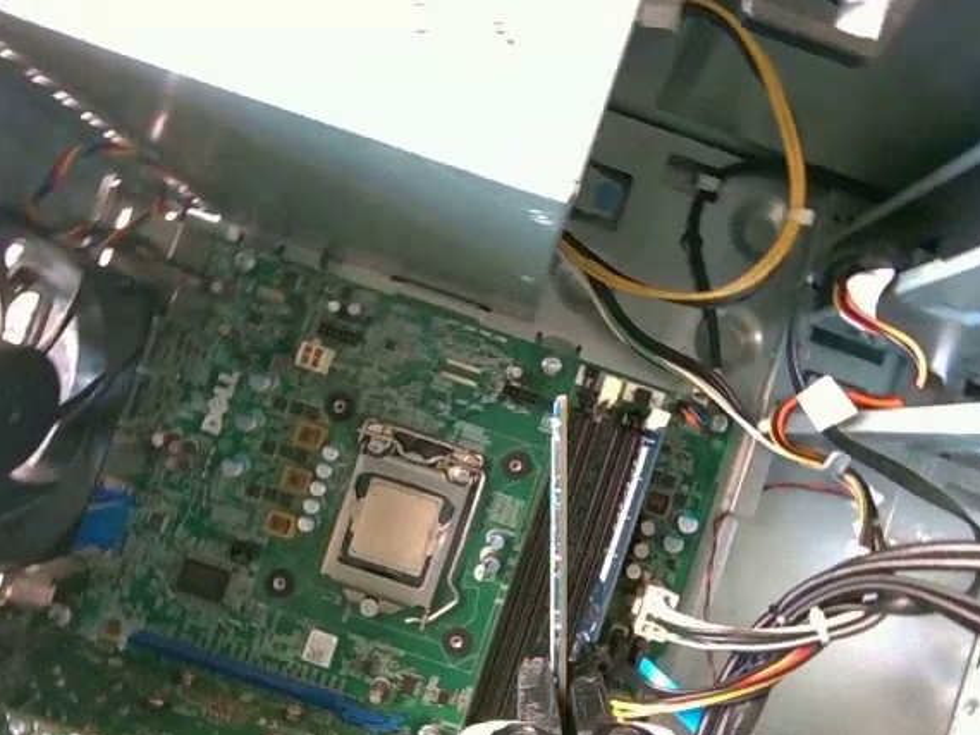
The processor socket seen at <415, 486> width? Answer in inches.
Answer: roughly 2.0in
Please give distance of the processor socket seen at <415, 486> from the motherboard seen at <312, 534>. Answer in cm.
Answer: roughly 4.6cm
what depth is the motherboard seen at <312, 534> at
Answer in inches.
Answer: roughly 10.8in
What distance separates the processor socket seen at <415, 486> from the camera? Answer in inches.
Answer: roughly 10.6in
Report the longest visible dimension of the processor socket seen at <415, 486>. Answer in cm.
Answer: roughly 7.1cm
